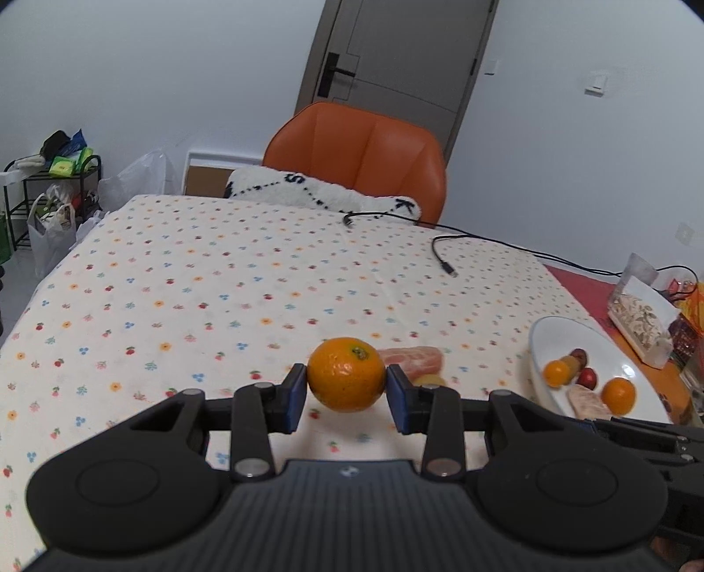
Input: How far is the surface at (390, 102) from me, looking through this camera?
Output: 57.2 in
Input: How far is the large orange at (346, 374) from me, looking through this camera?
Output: 5.3 in
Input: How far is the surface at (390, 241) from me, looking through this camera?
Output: 17.4 in
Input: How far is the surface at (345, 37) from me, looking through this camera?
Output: 47.5 in
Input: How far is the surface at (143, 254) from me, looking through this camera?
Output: 10.7 in
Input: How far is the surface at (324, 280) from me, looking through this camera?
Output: 12.4 in
